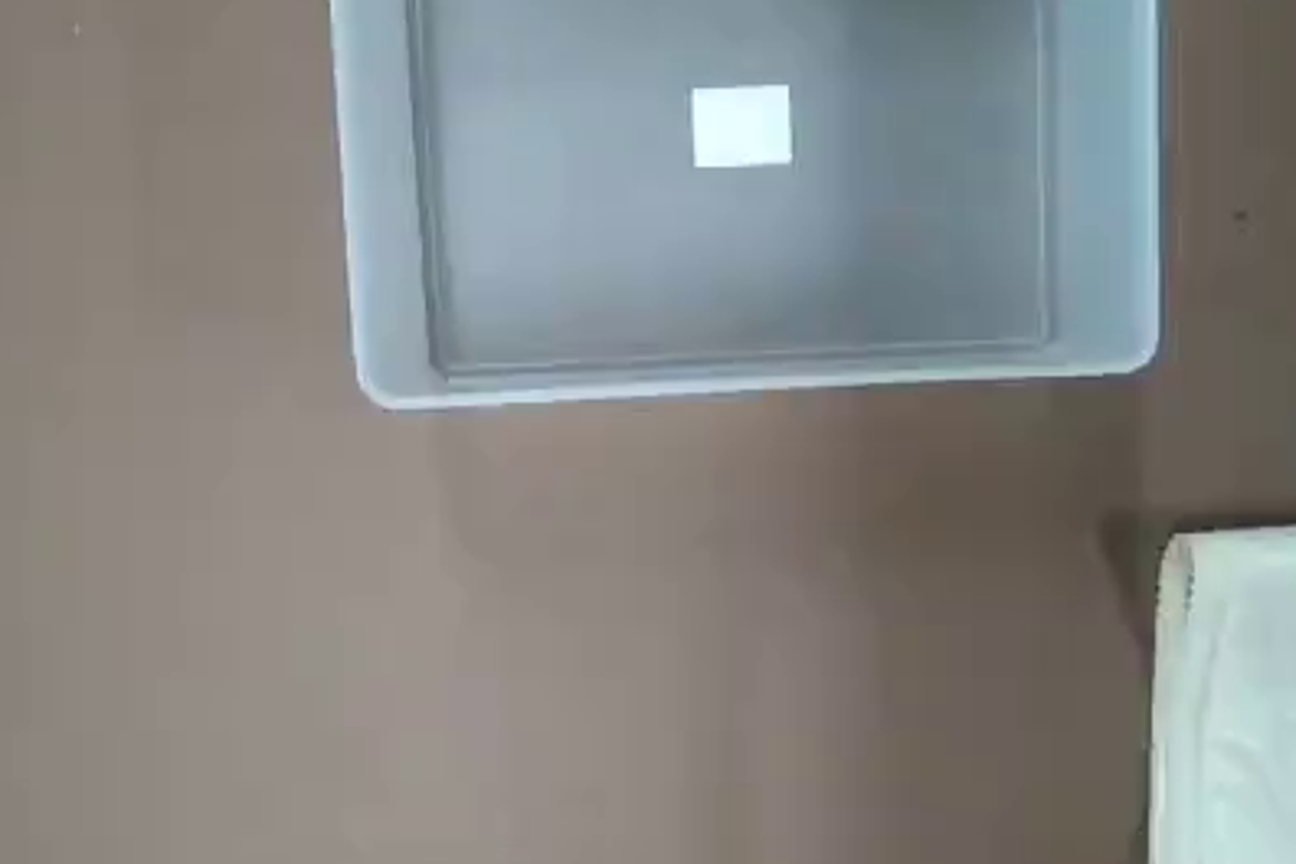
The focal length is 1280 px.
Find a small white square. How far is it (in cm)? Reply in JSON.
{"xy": [741, 119], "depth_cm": 59.6}
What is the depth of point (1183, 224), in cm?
60.0
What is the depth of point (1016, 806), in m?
0.633
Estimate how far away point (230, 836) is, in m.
0.635
